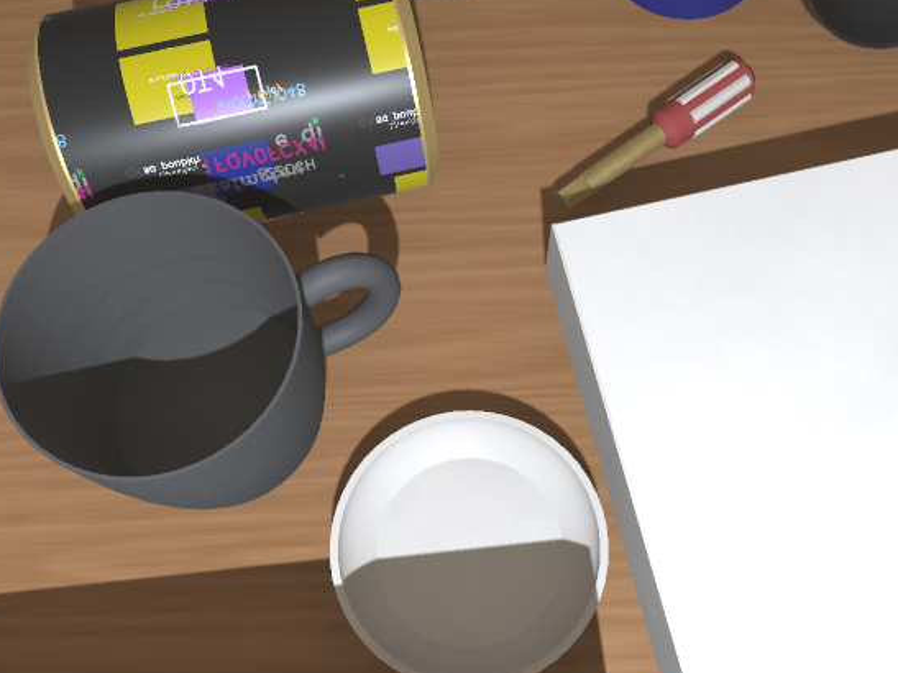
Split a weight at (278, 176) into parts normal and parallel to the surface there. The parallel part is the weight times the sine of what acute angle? About 73 degrees
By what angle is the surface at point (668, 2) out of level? About 90 degrees
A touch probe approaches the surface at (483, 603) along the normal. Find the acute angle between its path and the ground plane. About 90 degrees
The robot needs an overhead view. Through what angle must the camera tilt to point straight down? About 21 degrees
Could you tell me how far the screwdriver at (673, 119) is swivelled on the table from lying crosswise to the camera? About 36 degrees
